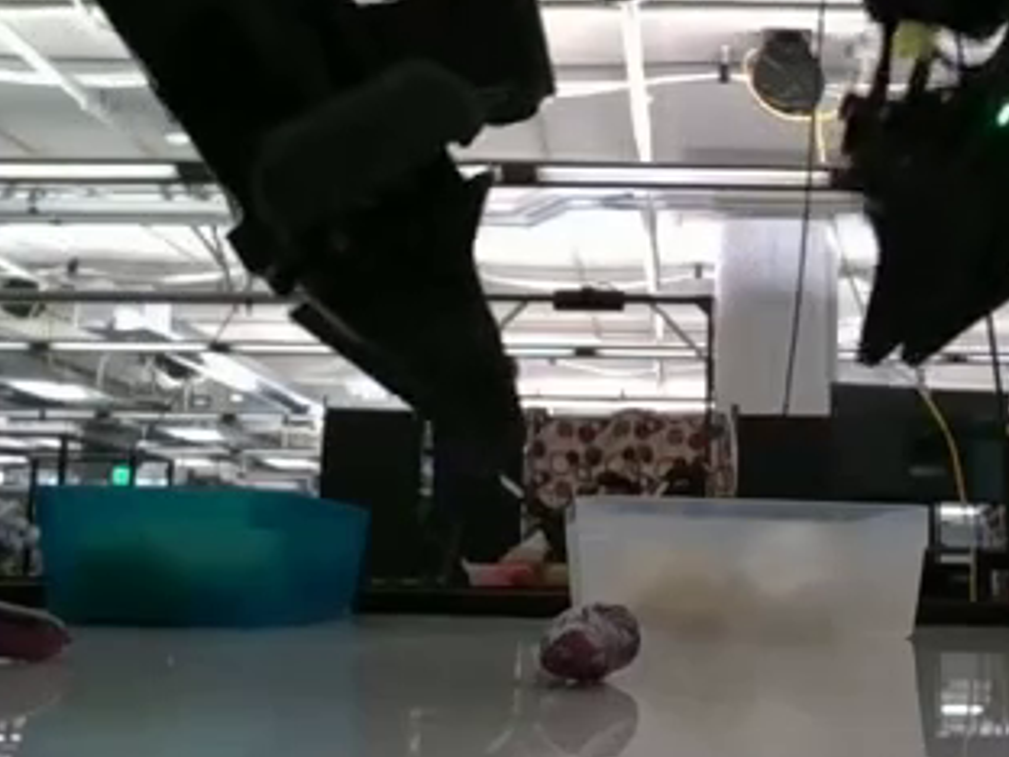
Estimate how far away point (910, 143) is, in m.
0.524
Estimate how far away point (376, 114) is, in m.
0.242
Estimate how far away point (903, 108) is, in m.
0.514
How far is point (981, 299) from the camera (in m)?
0.562
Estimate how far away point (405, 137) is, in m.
0.244
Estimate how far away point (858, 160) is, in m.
0.466
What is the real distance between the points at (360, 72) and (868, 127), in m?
0.331
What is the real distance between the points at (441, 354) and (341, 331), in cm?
9.2
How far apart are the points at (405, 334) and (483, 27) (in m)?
0.101
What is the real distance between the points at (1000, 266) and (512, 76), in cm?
33.4
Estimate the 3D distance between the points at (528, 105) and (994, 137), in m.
0.244
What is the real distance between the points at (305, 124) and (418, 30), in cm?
8.9
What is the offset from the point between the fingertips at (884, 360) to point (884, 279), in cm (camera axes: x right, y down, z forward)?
-1.0, -3.6, -4.5
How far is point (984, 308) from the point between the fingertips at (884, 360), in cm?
5.9
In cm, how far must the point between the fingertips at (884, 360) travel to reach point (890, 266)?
6.3
